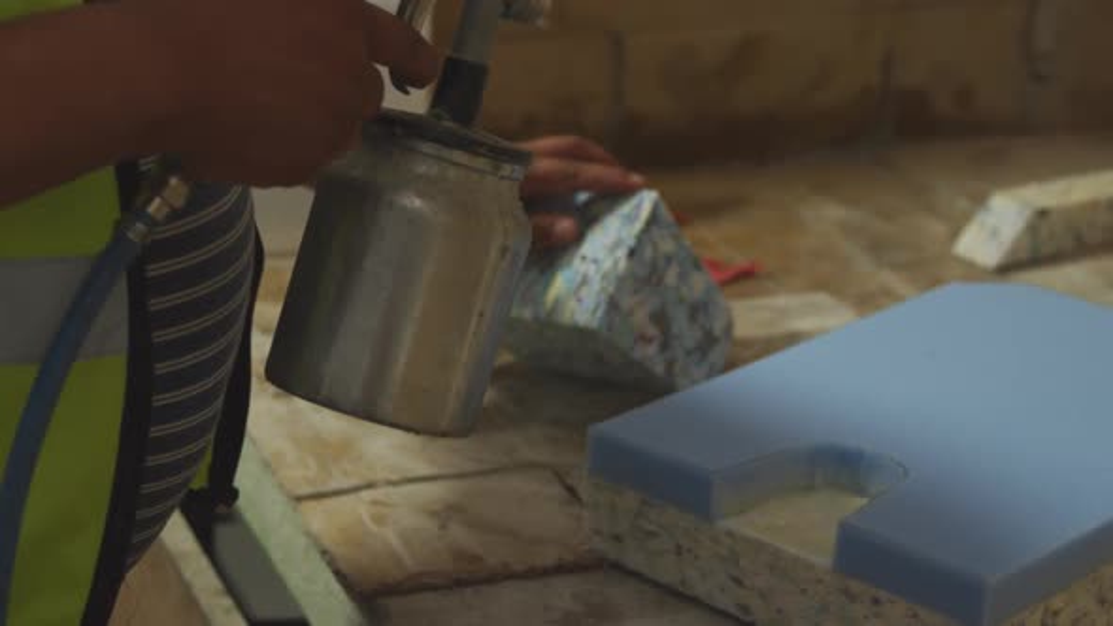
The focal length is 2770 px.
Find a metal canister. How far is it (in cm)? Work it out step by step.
Position in the image: (406, 278)
Edges: (361, 417), (455, 127)
Apparent size = sqrt((455 - 361)**2 + (417 - 127)**2) = 305 px
Actual size ~ 13.5 cm
Distance from the camera = focal length * actual size / apparent size = 2770 * 13.5 / 305 = 122.6 cm
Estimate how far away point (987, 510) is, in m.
1.334
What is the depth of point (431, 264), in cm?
122.0
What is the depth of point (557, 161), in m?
1.629
